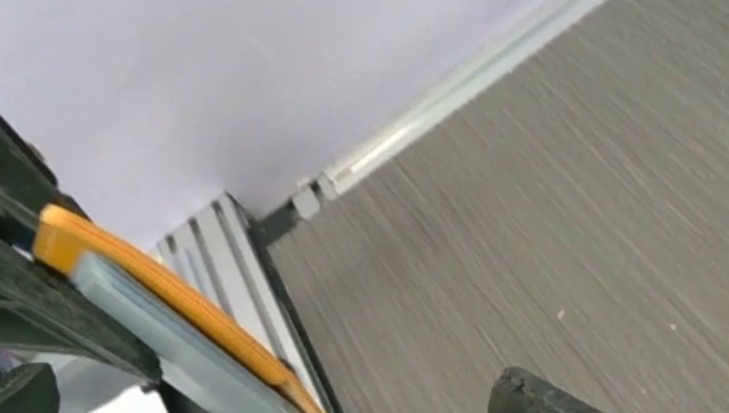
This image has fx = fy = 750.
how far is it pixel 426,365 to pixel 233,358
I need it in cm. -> Roughly 38.1 cm.
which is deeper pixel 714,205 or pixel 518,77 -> Pixel 518,77 is more distant.
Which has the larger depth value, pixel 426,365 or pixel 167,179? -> I'd go with pixel 167,179.
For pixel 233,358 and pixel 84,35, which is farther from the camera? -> Pixel 84,35 is further away.
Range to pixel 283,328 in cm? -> It's roughly 61.7 cm from the lens.
